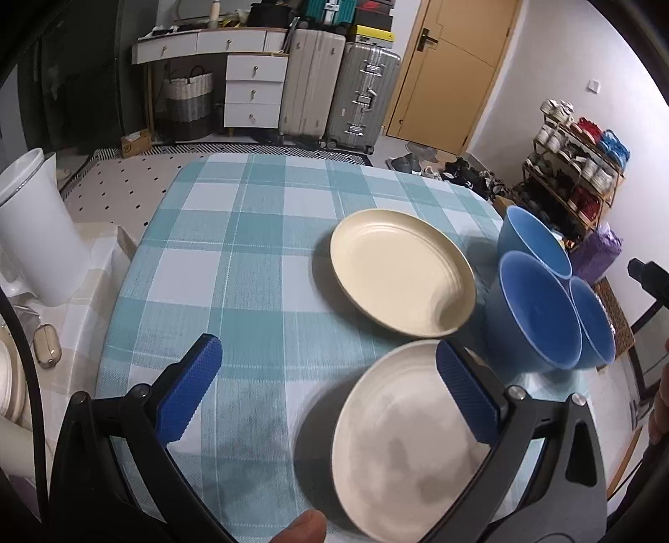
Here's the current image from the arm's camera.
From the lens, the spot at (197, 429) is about 18.5 cm away.
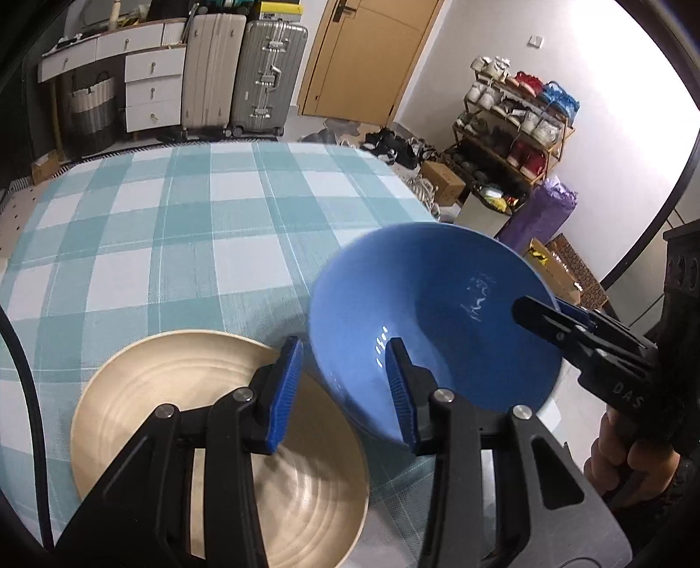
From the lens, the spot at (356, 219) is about 41.8 cm away.
